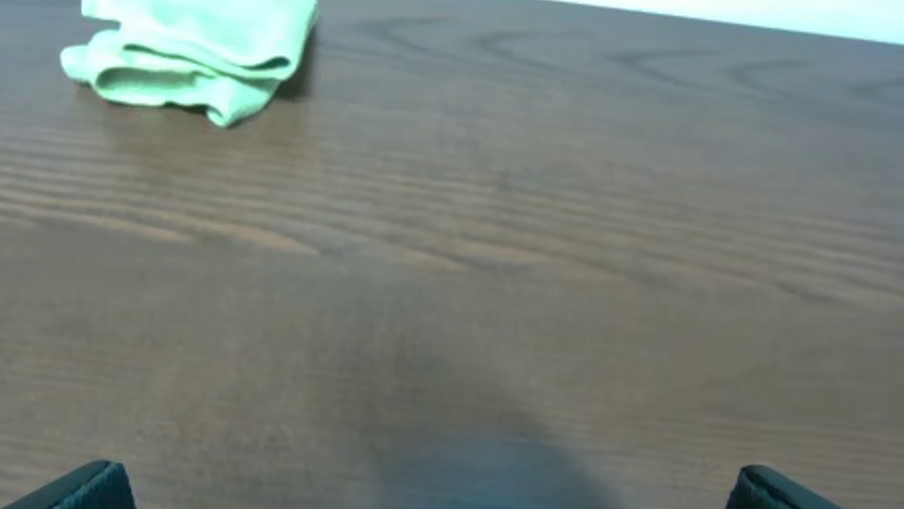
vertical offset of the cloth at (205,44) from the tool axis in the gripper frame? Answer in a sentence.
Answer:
Moving 0.03 m up aligns it.
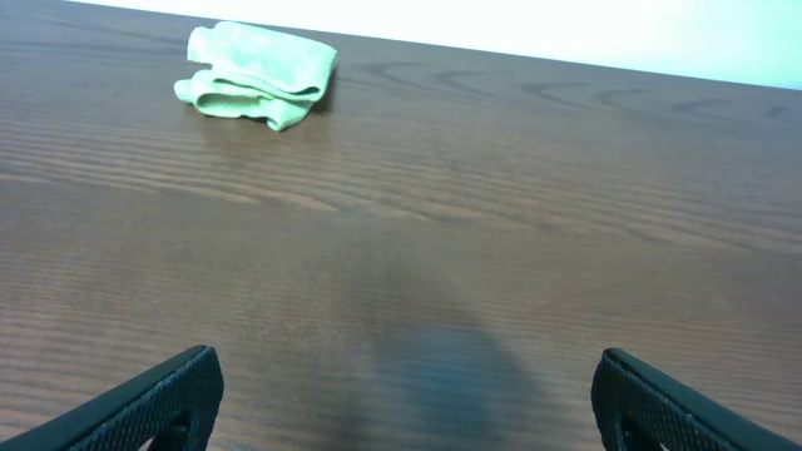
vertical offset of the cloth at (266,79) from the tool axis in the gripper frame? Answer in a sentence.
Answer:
Moving 0.03 m up aligns it.
